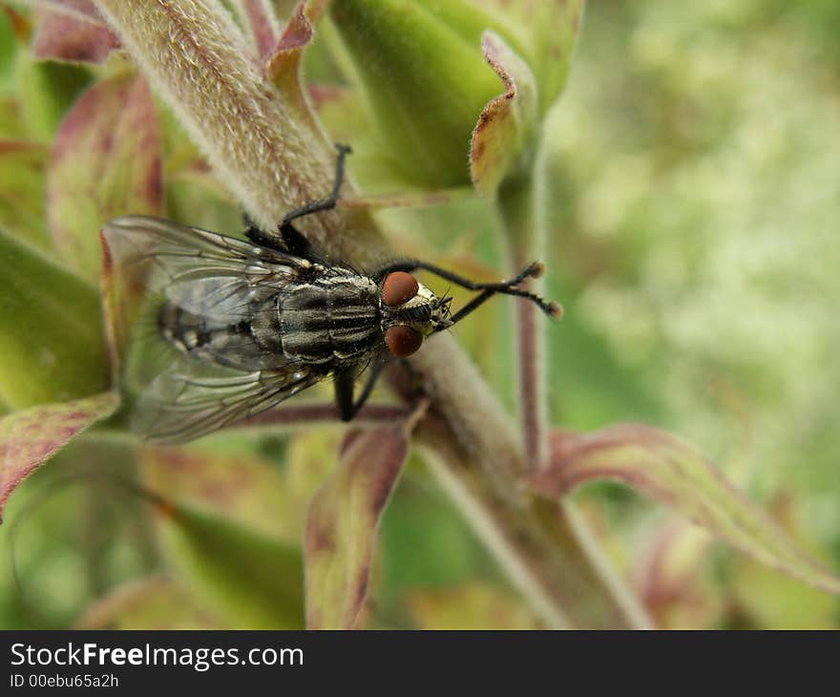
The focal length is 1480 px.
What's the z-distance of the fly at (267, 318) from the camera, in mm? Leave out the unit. 57
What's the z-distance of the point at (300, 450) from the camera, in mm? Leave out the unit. 69
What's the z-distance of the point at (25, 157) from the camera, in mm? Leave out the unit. 58
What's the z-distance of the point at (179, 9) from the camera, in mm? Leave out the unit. 50
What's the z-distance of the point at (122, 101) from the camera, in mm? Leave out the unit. 56
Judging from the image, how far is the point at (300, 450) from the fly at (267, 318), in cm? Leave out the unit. 1.3
